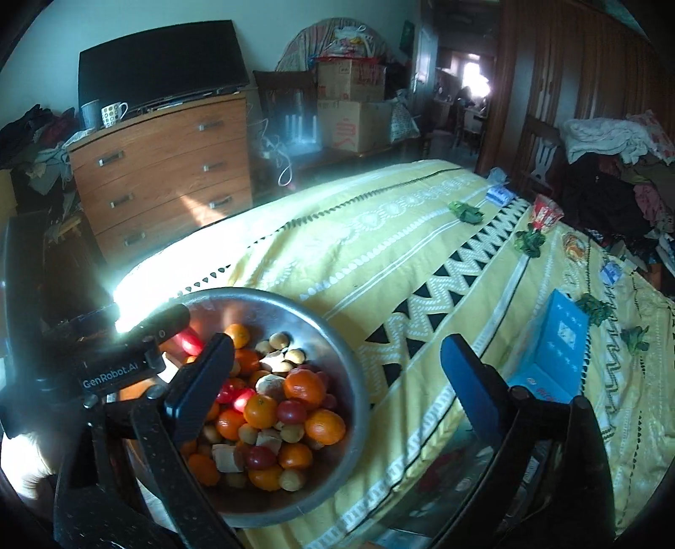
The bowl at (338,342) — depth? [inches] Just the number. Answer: 11.8
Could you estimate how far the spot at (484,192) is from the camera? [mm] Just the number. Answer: 879
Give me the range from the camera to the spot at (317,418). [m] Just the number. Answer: 0.223
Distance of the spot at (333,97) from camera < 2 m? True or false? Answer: True.
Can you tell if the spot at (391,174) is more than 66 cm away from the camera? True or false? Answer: True.
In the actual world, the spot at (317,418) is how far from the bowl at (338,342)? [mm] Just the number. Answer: 99
